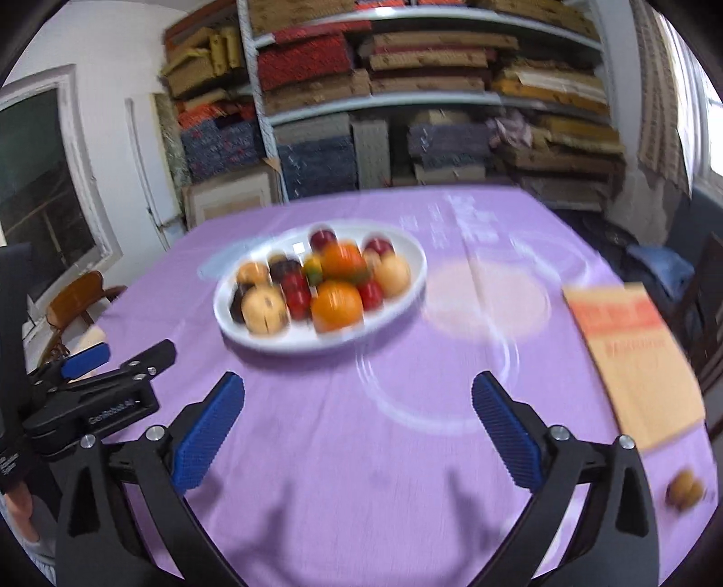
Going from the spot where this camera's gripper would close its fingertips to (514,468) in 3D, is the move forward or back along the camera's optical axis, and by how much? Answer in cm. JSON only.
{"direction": "back", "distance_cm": 6.5}

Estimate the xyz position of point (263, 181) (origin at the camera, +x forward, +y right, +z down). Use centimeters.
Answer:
(126.5, -47.6, -58.3)

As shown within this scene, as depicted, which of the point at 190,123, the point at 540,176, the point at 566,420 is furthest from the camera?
the point at 190,123

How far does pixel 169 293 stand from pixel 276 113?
1.140m

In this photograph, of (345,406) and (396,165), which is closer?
(345,406)

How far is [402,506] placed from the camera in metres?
0.140

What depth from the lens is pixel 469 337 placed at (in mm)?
248

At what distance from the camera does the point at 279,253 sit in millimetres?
387

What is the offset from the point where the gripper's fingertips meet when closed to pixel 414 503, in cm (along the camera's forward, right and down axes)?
(1.1, 3.6, 9.7)

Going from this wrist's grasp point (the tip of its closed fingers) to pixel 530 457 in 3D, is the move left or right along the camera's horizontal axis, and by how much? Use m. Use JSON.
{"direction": "right", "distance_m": 0.048}

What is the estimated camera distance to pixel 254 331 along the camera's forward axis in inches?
10.44

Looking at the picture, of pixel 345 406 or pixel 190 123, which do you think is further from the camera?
pixel 190 123

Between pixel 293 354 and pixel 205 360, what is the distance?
0.359ft

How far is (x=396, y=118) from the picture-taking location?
1205 millimetres

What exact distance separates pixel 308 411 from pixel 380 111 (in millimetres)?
1440

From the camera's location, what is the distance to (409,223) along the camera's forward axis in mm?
484

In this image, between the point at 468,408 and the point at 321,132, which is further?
the point at 321,132

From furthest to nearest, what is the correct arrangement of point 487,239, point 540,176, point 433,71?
1. point 540,176
2. point 433,71
3. point 487,239

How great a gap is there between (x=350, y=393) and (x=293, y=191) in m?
1.381

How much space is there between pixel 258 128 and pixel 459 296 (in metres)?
1.450

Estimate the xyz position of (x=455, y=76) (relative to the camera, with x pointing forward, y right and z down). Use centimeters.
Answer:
(93.0, 46.1, -103.3)

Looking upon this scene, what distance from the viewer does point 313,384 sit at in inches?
9.21

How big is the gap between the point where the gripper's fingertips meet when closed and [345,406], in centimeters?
9.9

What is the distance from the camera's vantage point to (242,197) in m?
1.312

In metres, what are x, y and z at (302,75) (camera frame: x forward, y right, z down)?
(0.925, -0.241, -0.982)

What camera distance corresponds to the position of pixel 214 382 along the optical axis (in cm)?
24.6

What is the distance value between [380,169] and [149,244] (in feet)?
4.328
